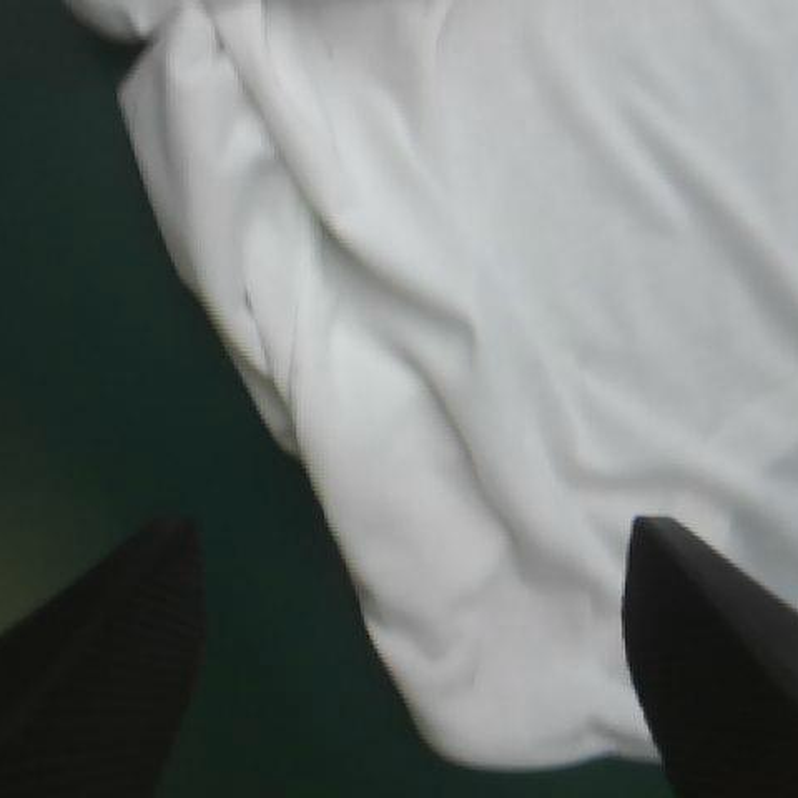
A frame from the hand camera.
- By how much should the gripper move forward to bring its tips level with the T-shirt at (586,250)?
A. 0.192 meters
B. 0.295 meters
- A. 0.192 meters
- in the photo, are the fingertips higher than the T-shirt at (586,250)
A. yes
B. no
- B. no
